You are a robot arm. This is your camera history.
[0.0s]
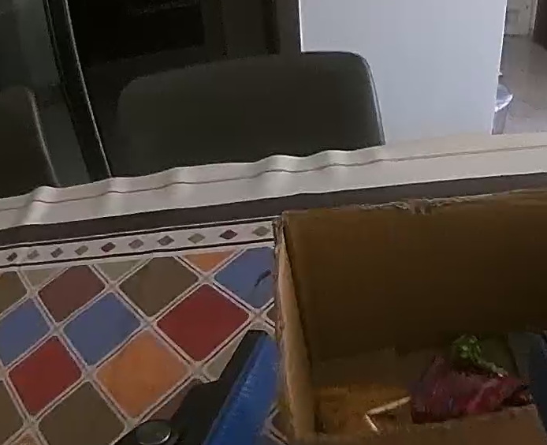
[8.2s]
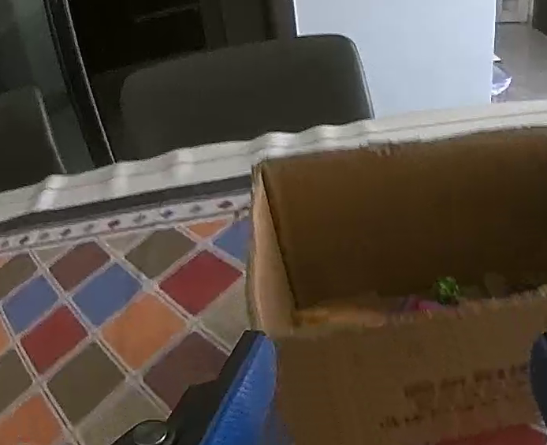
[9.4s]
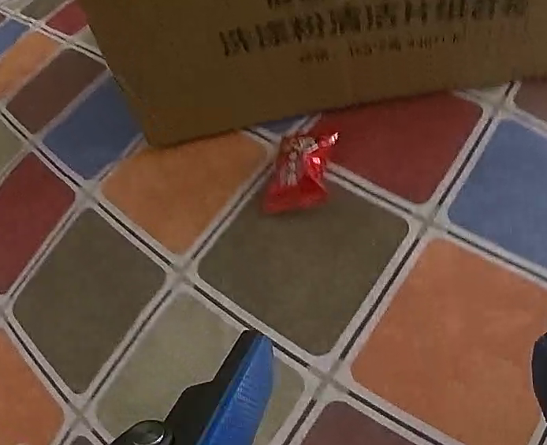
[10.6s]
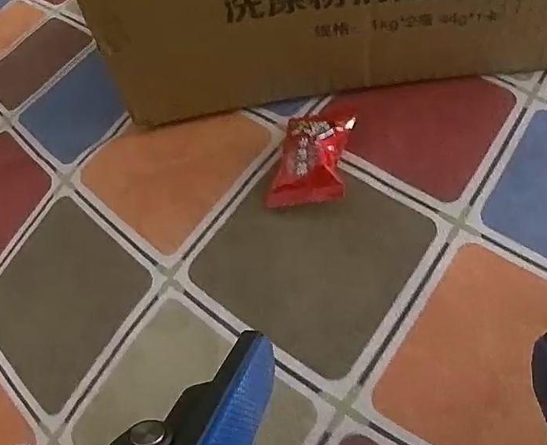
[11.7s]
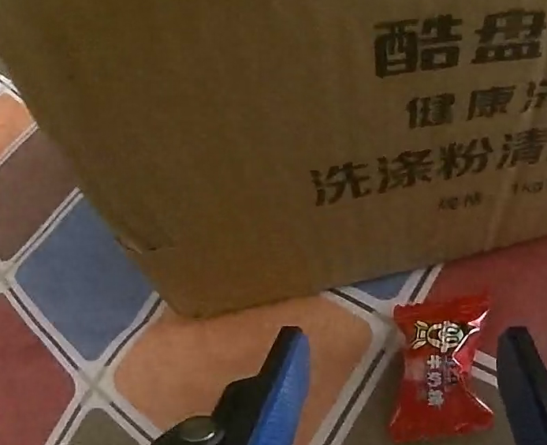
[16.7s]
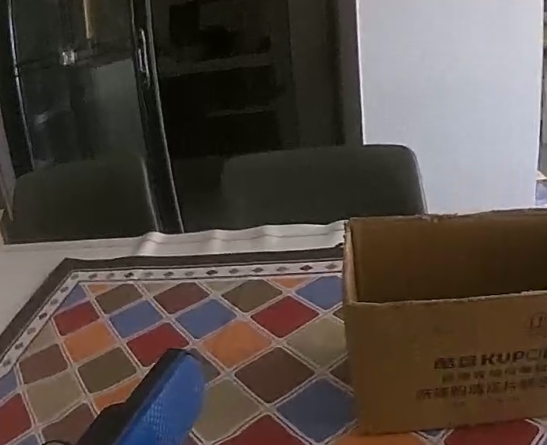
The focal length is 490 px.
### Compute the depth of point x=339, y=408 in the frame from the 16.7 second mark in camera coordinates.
That's 447 mm.

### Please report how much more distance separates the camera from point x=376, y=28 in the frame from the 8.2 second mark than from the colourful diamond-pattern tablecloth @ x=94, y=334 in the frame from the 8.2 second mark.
Point x=376, y=28 in the frame from the 8.2 second mark sits 856 mm further back.

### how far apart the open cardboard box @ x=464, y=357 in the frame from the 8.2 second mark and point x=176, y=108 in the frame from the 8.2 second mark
I get 579 mm.

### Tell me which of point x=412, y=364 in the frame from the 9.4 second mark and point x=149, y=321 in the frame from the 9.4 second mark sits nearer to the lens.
Going with point x=412, y=364 in the frame from the 9.4 second mark.

